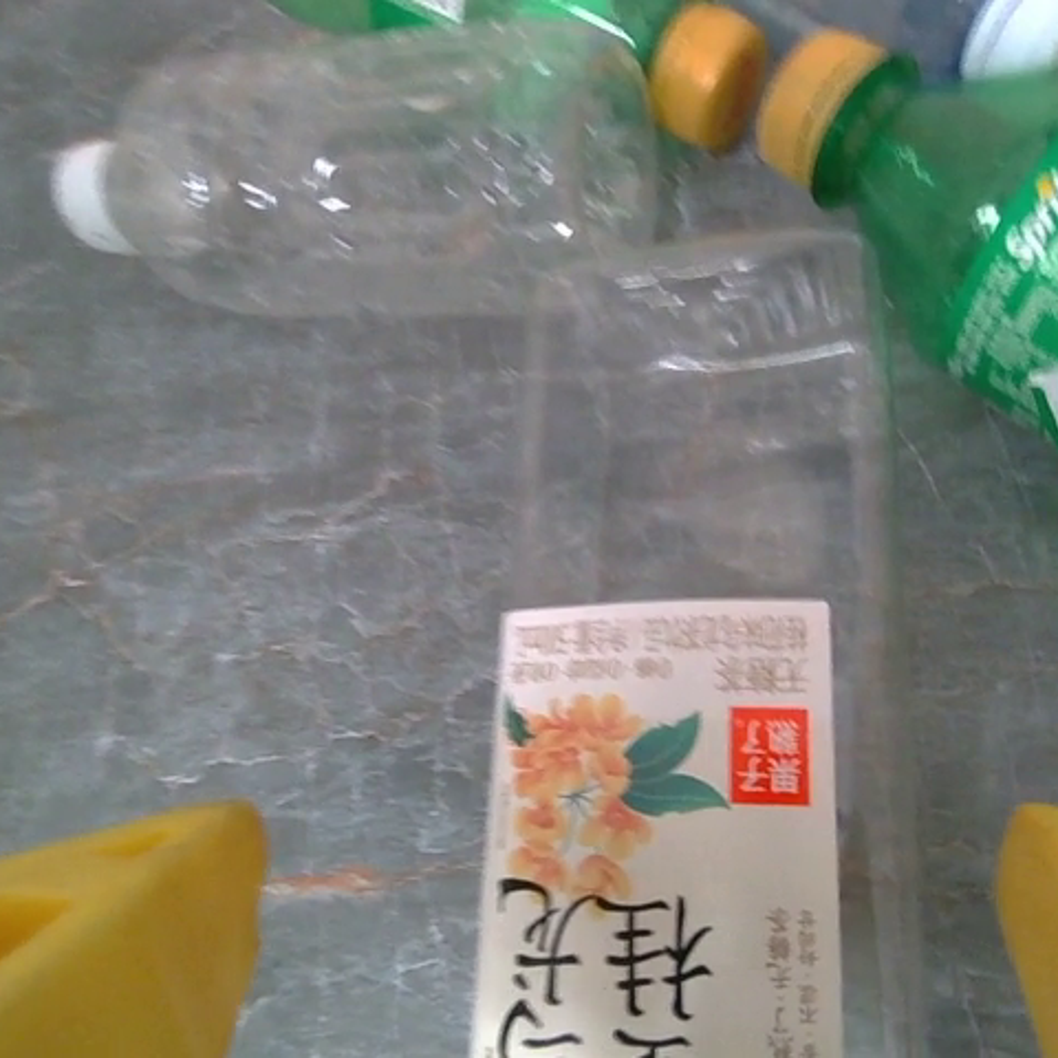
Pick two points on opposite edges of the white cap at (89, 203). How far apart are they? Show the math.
Physical span ≈ 2.7 cm
Endpoints: (77, 146), (100, 249)
Span in the image = √((100 − 77)² + (249 − 146)²) = 106 px
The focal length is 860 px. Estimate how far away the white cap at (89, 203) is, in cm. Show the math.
Distance = focal length × physical span / span in the image = 860 × 2.7 / 106 = 21.9 cm
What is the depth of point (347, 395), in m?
0.234
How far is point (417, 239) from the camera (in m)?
0.171
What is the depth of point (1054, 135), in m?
0.134
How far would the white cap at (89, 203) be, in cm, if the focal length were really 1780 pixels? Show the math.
Distance = focal length × physical span / span in the image = 1780 × 2.7 / 106 = 45.3 cm
